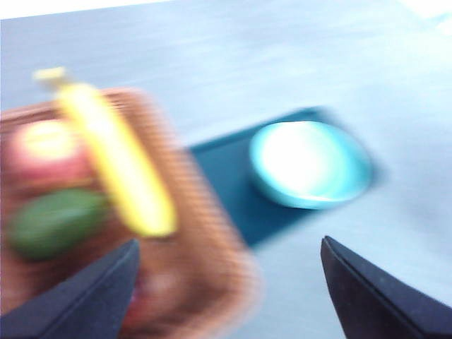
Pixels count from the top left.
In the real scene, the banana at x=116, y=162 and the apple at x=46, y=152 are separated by 62 mm, point to point.
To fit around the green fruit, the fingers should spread 54 mm.
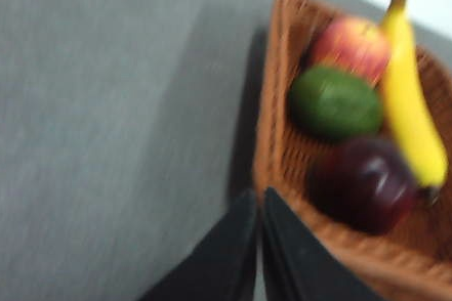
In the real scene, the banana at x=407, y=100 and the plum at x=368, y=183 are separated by 147 mm, point to point.
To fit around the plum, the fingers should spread 58 mm.
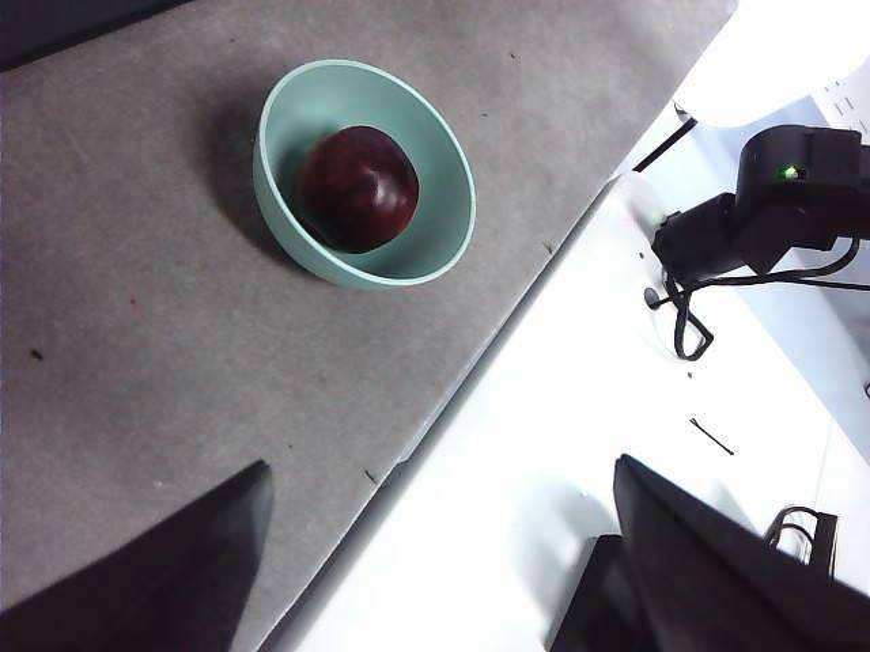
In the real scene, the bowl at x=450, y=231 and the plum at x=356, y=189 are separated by 60 mm, point to point.
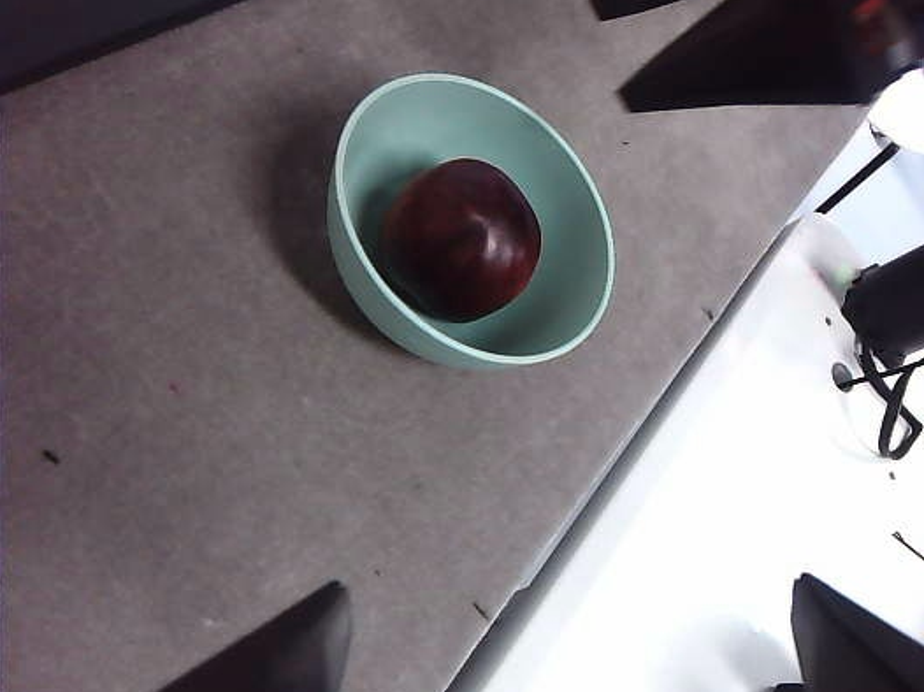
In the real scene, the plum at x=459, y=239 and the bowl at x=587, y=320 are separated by 60 mm, point to point.
